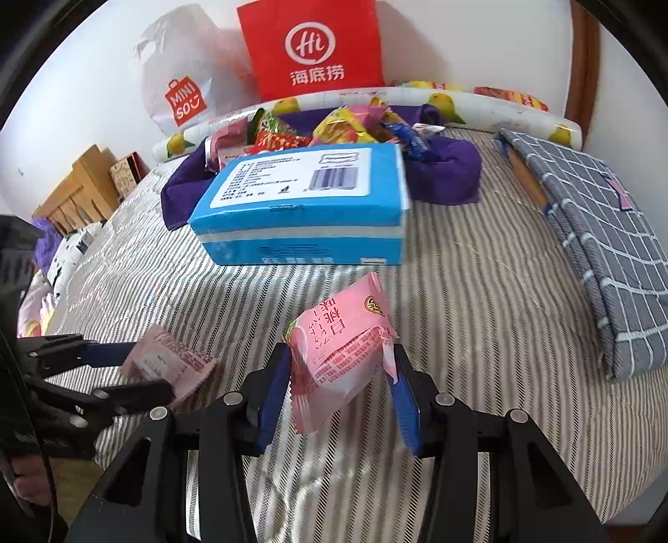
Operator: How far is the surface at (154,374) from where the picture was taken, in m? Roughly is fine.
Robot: It's 0.13 m away.
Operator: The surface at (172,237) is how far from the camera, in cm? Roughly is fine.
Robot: The camera is 25 cm from the surface at (172,237).
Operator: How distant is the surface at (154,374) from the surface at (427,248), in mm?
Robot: I get 220 mm.
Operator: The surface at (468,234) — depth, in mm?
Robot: Around 196 mm.
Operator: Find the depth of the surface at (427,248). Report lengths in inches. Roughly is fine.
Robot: 8 in, roughly.
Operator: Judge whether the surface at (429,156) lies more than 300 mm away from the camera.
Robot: No
